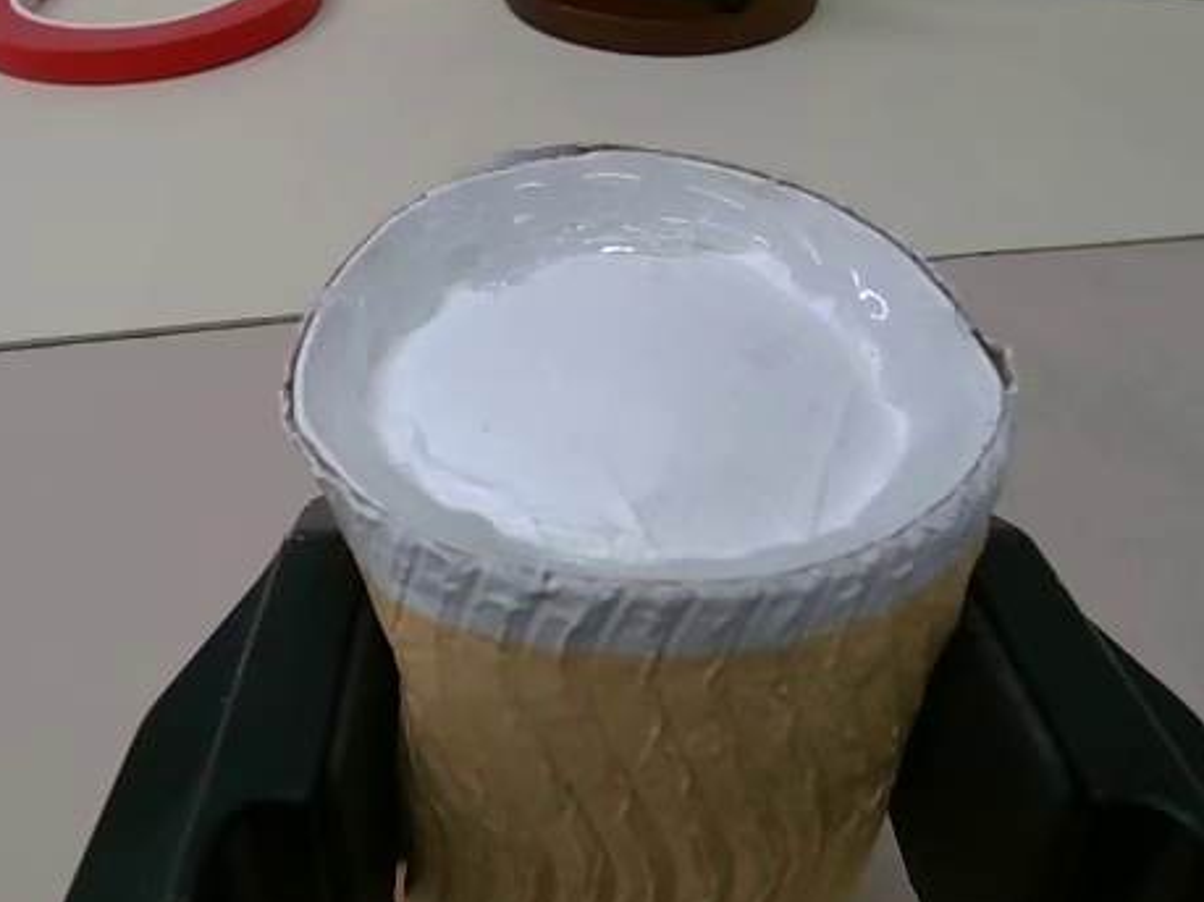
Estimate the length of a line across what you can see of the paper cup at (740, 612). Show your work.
True span ~ 3.8 cm
Opposite edges: (369, 584), (950, 628)
Span in the image = sqrt((950 - 369)**2 + (628 - 584)**2) = 583 px
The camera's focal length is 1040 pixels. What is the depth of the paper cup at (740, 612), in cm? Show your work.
Depth = focal length * true span / span in the image = 1040 * 3.8 / 583 = 6.8 cm
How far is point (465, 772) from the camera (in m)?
0.064
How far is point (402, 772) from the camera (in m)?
0.070
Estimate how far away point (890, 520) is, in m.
0.062
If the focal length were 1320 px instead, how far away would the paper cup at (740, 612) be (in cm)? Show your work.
Depth = focal length * true span / span in the image = 1320 * 3.8 / 583 = 8.6 cm
